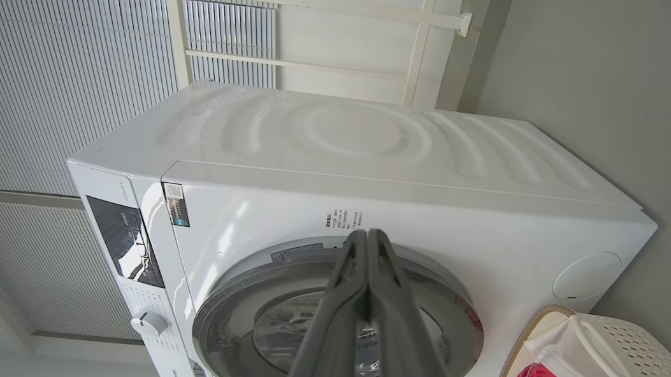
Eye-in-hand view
The z-distance from the camera to the washing machine near x=364, y=151 is 53.0 centimeters.
In this photo, of the spot at x=78, y=332 and the spot at x=120, y=5, the one closer to the camera is the spot at x=120, y=5.
From the viewpoint, the spot at x=498, y=1 is farther than the spot at x=341, y=152 by approximately 47.5 centimeters.
Of the two, the spot at x=650, y=81 and the spot at x=569, y=51, the farther is the spot at x=569, y=51.
From where the picture was taken, the spot at x=364, y=26 is about 120.9 centimeters away.
Taking depth into account, the washing machine near x=364, y=151 and the spot at x=341, y=152 are 4.1 centimeters apart.
distance from the spot at x=650, y=81 to the spot at x=120, y=5 is roughly 158.9 centimeters
